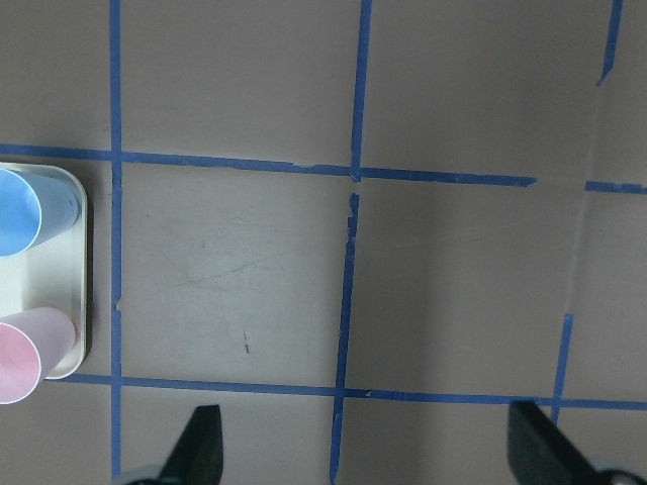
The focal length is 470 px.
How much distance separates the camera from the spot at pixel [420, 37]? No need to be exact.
46 centimeters
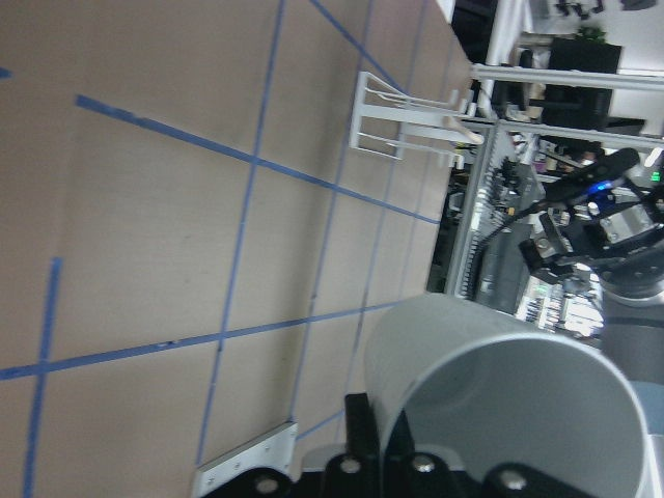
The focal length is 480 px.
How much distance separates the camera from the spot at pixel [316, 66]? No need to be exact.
71 centimeters
